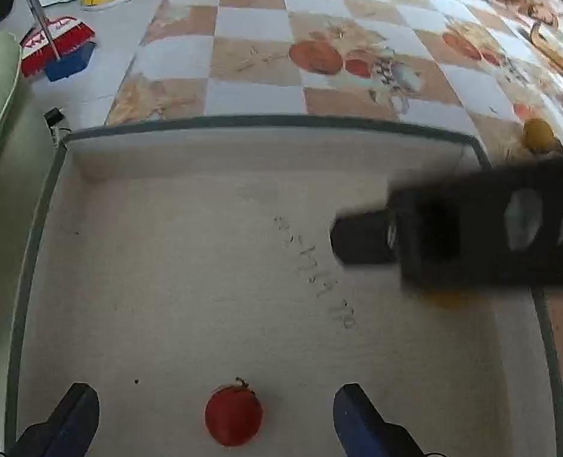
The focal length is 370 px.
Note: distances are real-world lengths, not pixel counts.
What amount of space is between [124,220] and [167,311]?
5.1 centimetres

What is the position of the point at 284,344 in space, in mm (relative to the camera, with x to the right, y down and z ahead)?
(2, 45, 138)

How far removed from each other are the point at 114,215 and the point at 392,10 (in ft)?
1.173

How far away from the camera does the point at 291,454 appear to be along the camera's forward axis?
11.6 centimetres

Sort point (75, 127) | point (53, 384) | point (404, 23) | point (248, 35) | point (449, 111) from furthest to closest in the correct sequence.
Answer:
point (75, 127) → point (404, 23) → point (248, 35) → point (449, 111) → point (53, 384)

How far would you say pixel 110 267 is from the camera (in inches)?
5.80

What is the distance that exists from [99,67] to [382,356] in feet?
4.775

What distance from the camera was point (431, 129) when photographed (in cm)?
17.5

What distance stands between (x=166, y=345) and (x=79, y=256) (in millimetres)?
59

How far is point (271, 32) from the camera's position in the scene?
11.04 inches

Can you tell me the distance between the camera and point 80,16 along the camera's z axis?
1.522 m

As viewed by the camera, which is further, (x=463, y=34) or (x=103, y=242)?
(x=463, y=34)

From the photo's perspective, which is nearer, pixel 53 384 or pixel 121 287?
pixel 53 384

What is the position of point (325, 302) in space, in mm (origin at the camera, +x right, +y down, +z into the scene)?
(19, 30, 149)

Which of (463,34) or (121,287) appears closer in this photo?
(121,287)

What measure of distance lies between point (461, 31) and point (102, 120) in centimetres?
102.7

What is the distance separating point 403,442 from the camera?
7.8cm

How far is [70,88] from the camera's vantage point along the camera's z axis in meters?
1.138

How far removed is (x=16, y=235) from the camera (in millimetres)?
529

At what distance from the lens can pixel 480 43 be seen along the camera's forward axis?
0.327 metres

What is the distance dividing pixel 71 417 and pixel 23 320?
0.153ft

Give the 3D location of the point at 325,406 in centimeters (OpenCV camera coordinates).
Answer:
(1.9, 6.6, 12.7)

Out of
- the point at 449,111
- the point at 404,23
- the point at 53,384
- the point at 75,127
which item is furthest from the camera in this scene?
the point at 75,127
